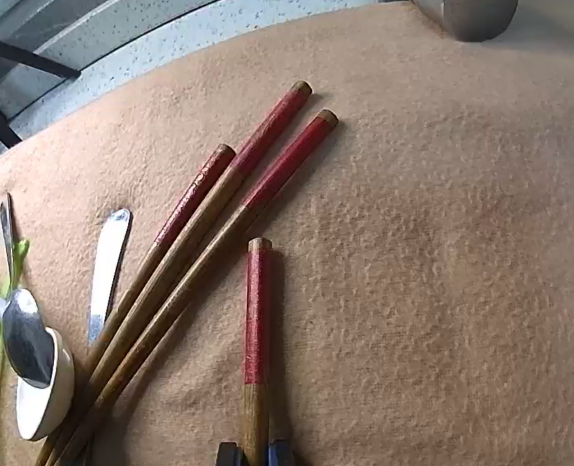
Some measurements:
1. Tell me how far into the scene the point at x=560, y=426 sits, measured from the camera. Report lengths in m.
0.087 m
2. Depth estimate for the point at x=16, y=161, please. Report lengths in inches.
10.0 in
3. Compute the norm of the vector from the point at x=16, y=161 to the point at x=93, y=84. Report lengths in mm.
132 mm
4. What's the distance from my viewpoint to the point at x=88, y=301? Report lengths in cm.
17.0 cm
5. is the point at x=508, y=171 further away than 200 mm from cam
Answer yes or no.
no
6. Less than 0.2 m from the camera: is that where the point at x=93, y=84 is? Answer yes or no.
no
